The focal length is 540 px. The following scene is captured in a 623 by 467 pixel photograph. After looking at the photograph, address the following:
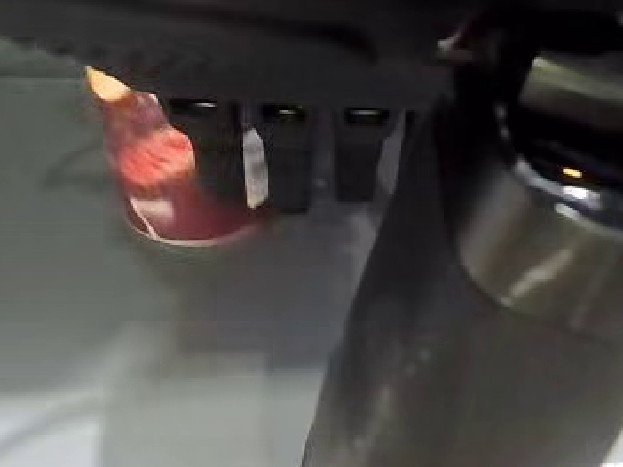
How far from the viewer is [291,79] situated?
0.243 ft

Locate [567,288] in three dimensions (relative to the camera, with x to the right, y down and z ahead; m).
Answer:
(0.024, 0.005, 0.050)

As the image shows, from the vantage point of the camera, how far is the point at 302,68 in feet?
0.23

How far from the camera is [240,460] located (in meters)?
0.14

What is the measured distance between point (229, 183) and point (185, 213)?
0.06 metres

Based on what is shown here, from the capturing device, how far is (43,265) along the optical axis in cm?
20.3

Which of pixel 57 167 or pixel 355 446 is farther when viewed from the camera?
pixel 57 167

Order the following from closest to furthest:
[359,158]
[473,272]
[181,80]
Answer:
[473,272], [181,80], [359,158]

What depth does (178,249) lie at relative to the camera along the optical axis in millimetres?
206

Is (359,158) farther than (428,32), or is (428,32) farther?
(359,158)

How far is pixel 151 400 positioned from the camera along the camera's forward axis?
0.16 metres

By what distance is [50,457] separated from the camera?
148 mm

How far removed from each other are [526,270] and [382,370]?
0.080 ft

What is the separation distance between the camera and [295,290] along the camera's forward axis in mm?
188

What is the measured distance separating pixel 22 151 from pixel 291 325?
0.516 feet

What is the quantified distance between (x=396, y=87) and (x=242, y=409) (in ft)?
0.36

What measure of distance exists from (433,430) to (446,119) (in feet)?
0.12

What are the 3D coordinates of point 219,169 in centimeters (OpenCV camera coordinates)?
(-2.3, -1.6, 13.6)

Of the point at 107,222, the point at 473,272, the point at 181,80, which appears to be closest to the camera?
the point at 473,272

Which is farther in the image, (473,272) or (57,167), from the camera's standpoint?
(57,167)

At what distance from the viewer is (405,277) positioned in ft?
0.21

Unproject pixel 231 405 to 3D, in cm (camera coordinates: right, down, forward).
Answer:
(-2.2, 4.8, 15.6)

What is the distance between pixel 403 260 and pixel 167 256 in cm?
15.3
